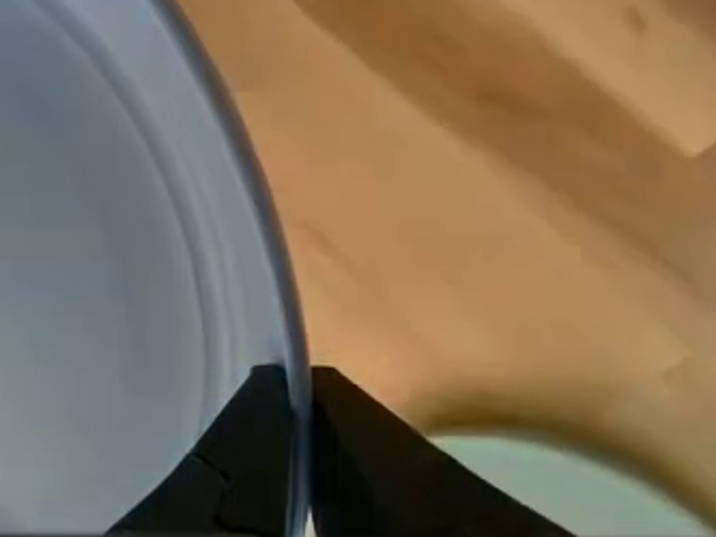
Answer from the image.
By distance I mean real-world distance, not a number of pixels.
As the crow flies, pixel (523, 153) to pixel (497, 132) is 1.1 cm.
As the crow flies, pixel (385, 46) to pixel (650, 136) is 9.0 cm.
As the crow flies, pixel (104, 170) to pixel (104, 306) is 2.6 cm.
Of pixel (104, 170) and pixel (497, 132), the more remote from the camera is pixel (497, 132).
Along the camera's viewing axis, pixel (650, 136) is 23.2 cm out.
